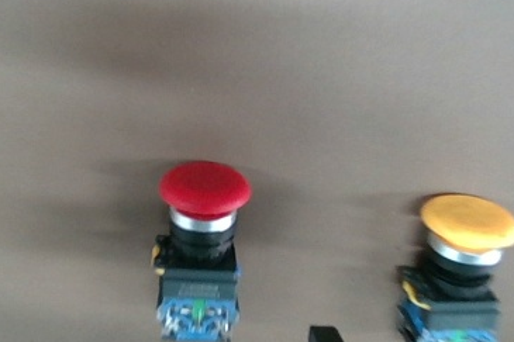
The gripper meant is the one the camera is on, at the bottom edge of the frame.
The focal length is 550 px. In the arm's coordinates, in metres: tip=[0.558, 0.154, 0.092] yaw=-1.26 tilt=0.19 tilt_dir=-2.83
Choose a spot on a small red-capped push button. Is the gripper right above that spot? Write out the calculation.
Small red-capped push button: pixel (200, 249)
Going straight down, the gripper lands at: (164, 205)
Offset right in the picture ≈ 0.016 m
Offset up in the picture ≈ -0.008 m
Picture right, in the arm's axes = (cos(yaw), sin(yaw)) = (cos(-1.26), sin(-1.26)) = (0.306, -0.952)
Picture up, in the arm's axes = (-sin(yaw), cos(yaw)) = (0.952, 0.306)
Move = offset right × picture right + offset up × picture up = 0.016 × (0.306, -0.952) + (-0.008) × (0.952, 0.306) = (-0.003, -0.018) m
New position = tip + move = (0.558, 0.154) + (-0.003, -0.018) = (0.555, 0.136) m
Length of the move = √((-0.003)² + (-0.018)²) = 0.018 m
Lined up (within 0.02 m)? 0.018 < 0.02, so yes
